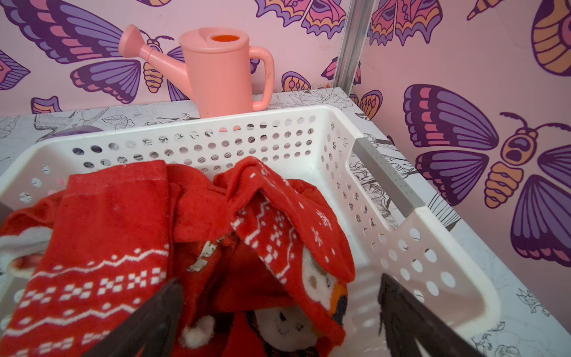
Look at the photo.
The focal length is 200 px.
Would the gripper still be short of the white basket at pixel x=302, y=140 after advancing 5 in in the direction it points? Yes
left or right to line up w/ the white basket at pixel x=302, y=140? right
